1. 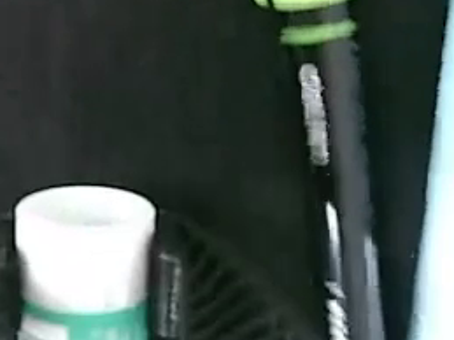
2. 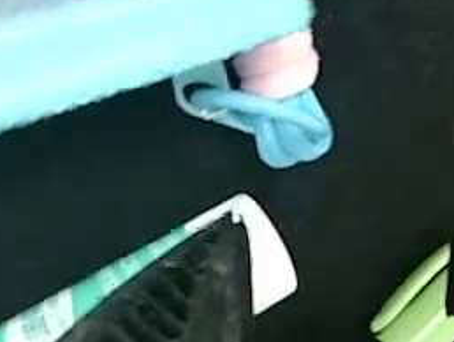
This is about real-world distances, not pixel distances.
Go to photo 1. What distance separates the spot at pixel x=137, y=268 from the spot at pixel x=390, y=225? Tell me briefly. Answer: ~1.8 inches
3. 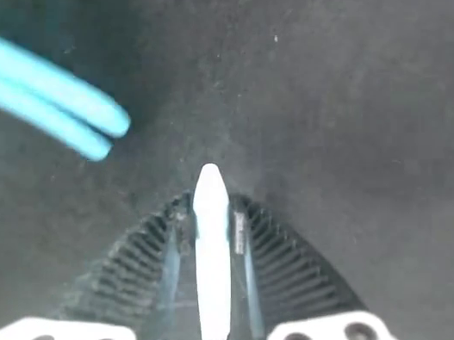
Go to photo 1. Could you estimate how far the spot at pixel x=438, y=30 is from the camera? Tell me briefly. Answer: The spot at pixel x=438, y=30 sits about 5.1 inches away.
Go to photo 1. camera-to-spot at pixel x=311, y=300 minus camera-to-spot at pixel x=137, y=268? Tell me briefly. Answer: About 1.0 inches further away.
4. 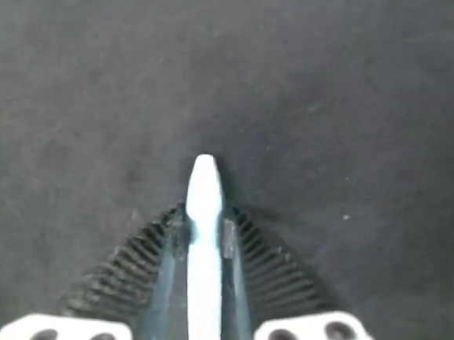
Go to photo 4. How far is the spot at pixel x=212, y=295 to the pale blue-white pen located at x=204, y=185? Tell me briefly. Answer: Estimated: 1.7 inches.
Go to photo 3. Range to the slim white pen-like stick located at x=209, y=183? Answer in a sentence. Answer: The slim white pen-like stick located at x=209, y=183 sits about 4.8 inches away.
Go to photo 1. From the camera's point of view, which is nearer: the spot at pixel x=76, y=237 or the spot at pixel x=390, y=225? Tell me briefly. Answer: The spot at pixel x=76, y=237, it seems.
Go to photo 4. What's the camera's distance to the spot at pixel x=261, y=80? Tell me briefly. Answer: I'd estimate 4.1 inches.
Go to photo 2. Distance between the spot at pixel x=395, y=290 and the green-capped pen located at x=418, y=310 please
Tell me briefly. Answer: 0.4 inches or so.
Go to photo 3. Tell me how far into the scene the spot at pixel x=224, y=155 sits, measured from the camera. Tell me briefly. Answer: About 5.8 inches.
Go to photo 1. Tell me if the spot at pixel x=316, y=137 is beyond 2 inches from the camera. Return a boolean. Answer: True
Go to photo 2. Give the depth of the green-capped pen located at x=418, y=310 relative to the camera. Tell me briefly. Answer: I'd estimate 6.3 inches.
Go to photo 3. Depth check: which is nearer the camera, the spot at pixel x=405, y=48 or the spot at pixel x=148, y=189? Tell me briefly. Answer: The spot at pixel x=405, y=48 is closest.
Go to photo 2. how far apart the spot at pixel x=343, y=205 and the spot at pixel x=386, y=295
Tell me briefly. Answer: Roughly 0.9 inches.
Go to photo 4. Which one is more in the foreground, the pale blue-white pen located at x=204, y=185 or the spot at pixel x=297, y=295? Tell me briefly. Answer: The closer one is the spot at pixel x=297, y=295.
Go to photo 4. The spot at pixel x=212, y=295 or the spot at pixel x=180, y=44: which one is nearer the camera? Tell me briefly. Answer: That's the spot at pixel x=180, y=44.
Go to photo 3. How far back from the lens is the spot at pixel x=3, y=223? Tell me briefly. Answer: Its depth is about 6.6 inches.
